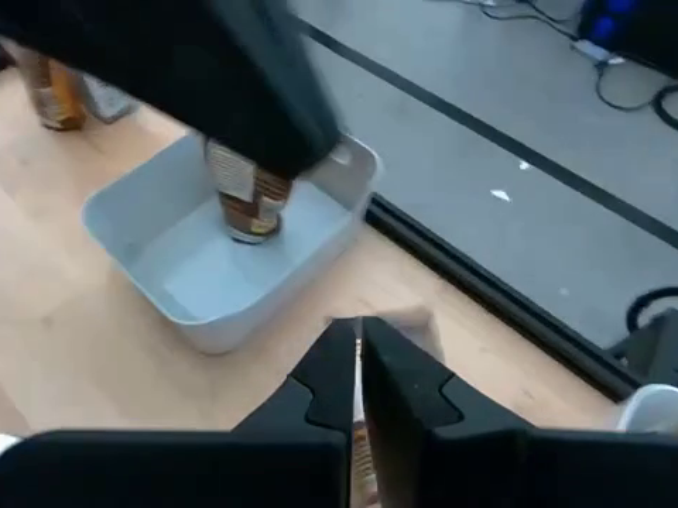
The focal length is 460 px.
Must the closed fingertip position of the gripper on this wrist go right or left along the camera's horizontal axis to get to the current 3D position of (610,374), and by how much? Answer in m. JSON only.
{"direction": "right", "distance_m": 0.194}

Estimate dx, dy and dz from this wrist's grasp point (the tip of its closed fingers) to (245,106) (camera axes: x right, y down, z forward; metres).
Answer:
(-0.021, -0.046, -0.027)

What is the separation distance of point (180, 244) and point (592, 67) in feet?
6.748

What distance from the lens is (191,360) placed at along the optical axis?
0.339m

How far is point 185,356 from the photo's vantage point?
1.116 feet

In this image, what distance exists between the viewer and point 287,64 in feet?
0.272

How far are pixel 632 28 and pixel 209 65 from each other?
230.1cm

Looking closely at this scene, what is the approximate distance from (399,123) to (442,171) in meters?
0.262

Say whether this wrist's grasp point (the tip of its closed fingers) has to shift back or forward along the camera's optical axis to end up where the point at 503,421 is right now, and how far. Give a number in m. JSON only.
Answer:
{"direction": "back", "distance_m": 0.049}

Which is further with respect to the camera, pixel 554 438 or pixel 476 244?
pixel 476 244

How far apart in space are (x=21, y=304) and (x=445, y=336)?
0.340 metres

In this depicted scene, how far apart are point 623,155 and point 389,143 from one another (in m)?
0.817

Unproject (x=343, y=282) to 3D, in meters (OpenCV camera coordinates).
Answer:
(0.003, 0.024, 0.383)

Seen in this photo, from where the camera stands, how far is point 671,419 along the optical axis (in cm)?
26.0

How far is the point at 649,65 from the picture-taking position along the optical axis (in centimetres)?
190.0

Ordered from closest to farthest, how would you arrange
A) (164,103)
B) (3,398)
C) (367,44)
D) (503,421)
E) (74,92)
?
(503,421) < (164,103) < (3,398) < (74,92) < (367,44)

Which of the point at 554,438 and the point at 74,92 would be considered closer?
the point at 554,438

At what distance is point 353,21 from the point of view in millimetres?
2004

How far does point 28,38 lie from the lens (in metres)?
0.081

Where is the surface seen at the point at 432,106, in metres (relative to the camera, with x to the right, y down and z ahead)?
(0.347, -0.552, 1.734)

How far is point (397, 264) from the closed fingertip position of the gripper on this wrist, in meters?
0.290

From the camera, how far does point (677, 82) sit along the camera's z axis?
6.075ft

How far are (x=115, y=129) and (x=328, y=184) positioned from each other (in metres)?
0.235

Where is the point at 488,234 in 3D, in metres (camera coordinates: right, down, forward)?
(0.455, -0.059, 1.436)

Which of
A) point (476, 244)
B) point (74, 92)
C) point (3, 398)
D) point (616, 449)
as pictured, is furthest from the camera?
point (476, 244)

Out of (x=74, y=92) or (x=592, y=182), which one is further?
(x=592, y=182)

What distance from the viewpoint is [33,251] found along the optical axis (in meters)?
0.377
